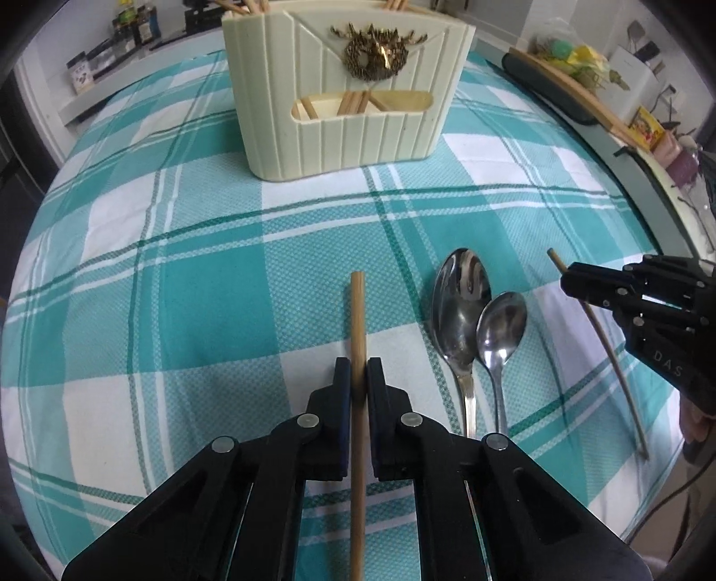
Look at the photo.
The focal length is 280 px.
### Order the point at (x=146, y=220) and the point at (x=276, y=120) by distance to the camera: which is closest?
The point at (x=276, y=120).

### Please report the distance between the lens and the point at (x=518, y=123).
270 millimeters.

### Estimate the camera's range to the point at (x=191, y=223).
160 millimeters.

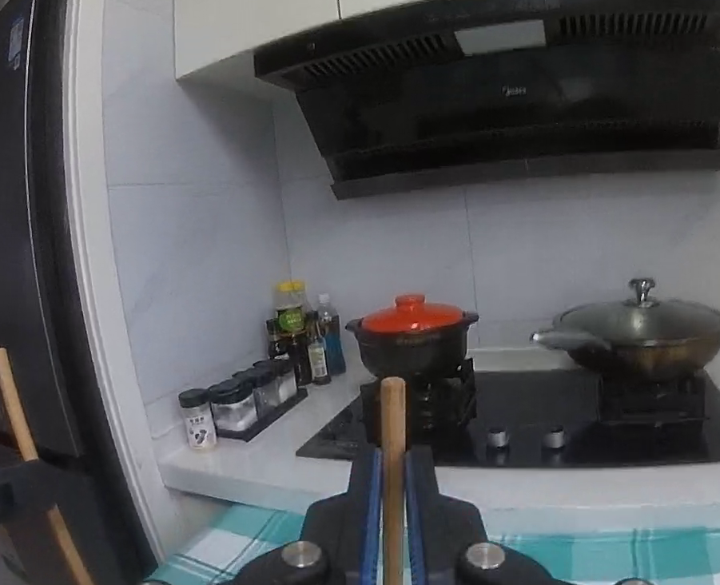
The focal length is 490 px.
### Order the point at (x=420, y=555) and the point at (x=190, y=320) by distance to the camera: which is closest?
The point at (x=420, y=555).

### Please report the distance between the lens and the point at (x=333, y=515).
87 millimeters.

### Estimate the camera's range to the point at (x=648, y=173).
900 millimeters.

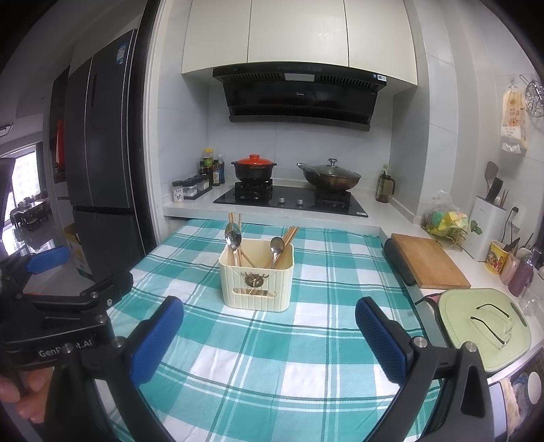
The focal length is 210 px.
### Order the point at (x=253, y=87) and the point at (x=229, y=176) by distance to the camera: which is closest?
The point at (x=253, y=87).

### Please report the distance between the lens and the point at (x=171, y=383).
271 millimeters.

### Estimate the camera's range to the point at (x=162, y=123).
794 millimeters.

